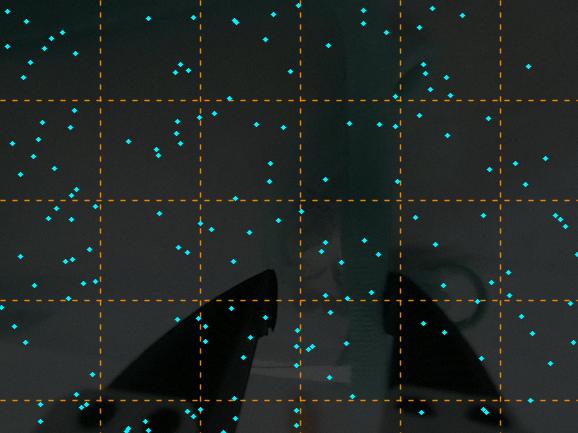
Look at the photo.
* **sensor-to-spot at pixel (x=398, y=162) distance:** 5.6 in
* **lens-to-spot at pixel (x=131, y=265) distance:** 7.9 in
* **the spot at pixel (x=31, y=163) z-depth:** 7.0 in
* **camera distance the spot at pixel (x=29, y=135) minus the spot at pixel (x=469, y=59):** 1.8 in
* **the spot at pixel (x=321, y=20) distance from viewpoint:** 5.2 in
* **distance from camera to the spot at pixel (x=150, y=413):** 2.8 in
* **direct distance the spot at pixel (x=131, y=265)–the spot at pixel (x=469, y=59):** 6.6 in
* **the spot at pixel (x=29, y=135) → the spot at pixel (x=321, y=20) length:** 5.0 in
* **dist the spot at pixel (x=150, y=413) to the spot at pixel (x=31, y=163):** 5.8 in
